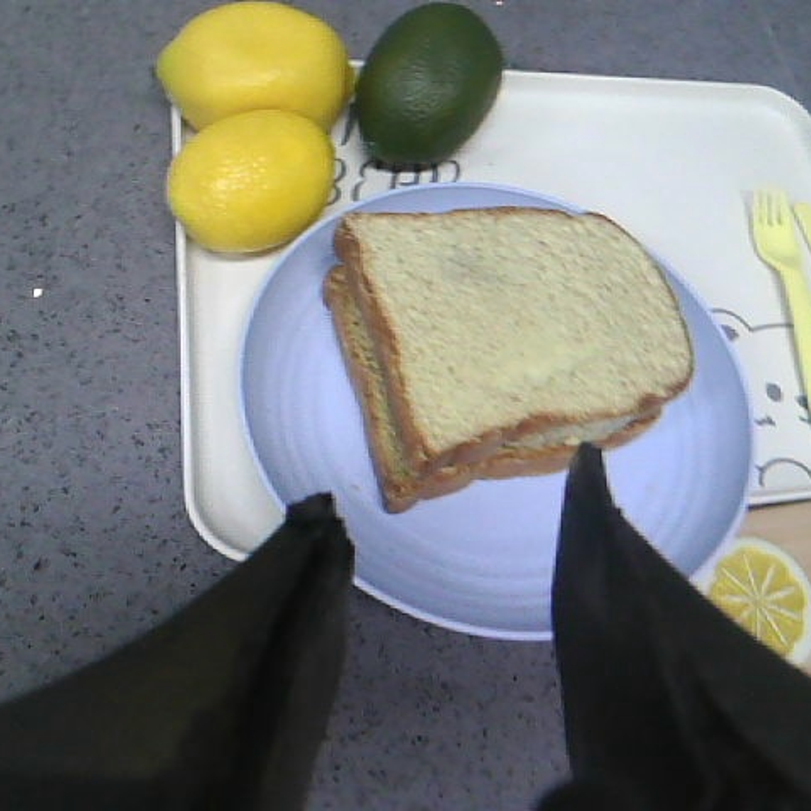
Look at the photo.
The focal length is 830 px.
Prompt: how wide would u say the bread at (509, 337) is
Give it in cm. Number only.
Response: 14.7

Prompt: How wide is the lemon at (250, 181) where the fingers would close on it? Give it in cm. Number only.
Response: 6.8

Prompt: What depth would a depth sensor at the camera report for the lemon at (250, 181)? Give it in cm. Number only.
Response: 34.7

